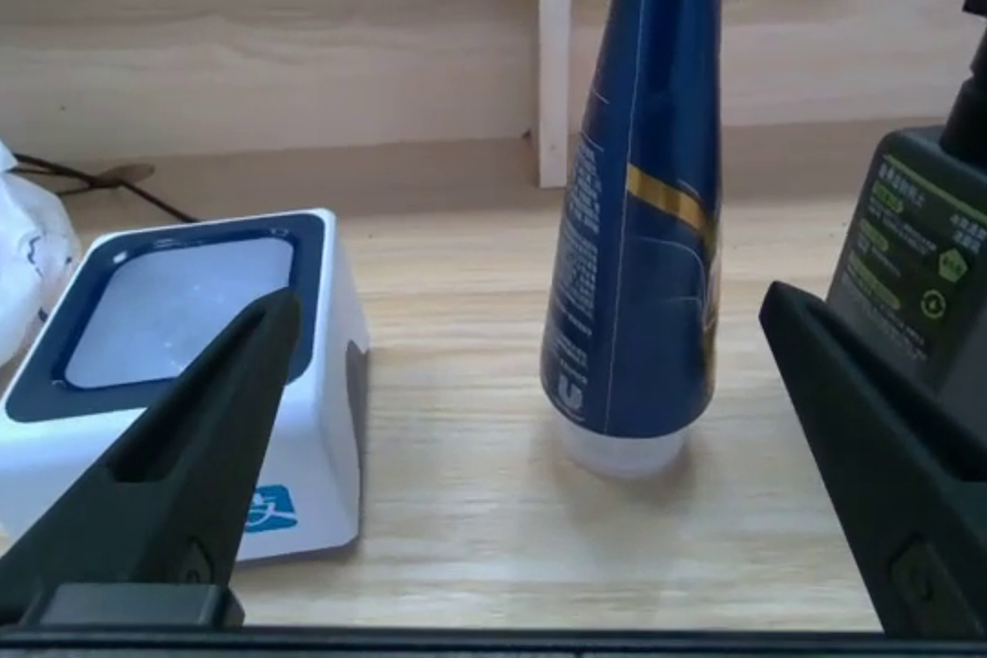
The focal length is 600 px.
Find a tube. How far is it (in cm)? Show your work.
Pixel: (642, 238)
Opposite edges: (560, 231), (719, 241)
Size in the image = √((719 - 560)² + (241 - 231)²) = 159 px
Actual size ≈ 4.0 cm
Distance from the camera = focal length × actual size / size in the image = 600 × 4.0 / 159 = 15.1 cm
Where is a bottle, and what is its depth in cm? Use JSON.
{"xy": [933, 256], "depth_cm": 16.5}
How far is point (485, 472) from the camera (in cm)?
21.3
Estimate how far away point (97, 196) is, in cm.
45.1
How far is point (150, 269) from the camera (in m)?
0.213
